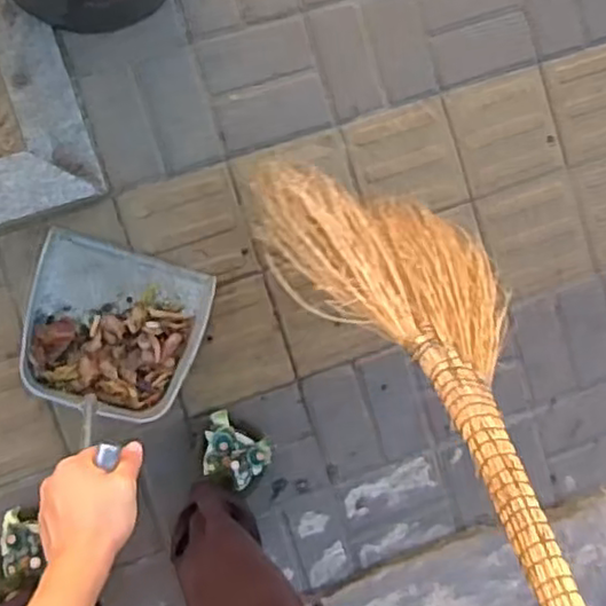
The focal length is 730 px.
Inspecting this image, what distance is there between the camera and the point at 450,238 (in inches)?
41.33

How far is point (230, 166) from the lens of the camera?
3.992ft

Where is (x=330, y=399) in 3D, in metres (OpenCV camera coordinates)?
(0.045, 0.166, 1.303)

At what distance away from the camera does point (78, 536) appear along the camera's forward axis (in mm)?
538

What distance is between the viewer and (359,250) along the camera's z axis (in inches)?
38.14

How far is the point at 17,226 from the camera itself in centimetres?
115.3

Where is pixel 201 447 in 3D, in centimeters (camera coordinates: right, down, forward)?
(-17.5, 24.0, 124.1)

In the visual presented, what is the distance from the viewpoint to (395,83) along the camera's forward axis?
126.9 cm

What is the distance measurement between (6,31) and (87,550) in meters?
0.884

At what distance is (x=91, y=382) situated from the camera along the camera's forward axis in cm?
117.1

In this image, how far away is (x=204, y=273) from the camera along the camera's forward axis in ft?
3.975

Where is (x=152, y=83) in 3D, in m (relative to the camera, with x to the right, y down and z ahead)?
(-0.250, -0.364, 1.180)

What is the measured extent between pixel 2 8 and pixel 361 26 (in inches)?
23.14

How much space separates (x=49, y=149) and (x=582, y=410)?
1.064 metres

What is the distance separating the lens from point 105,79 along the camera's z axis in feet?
3.817

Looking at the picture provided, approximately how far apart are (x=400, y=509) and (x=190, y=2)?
957 millimetres

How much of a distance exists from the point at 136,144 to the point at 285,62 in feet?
0.943

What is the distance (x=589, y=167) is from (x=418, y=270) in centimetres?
58.6
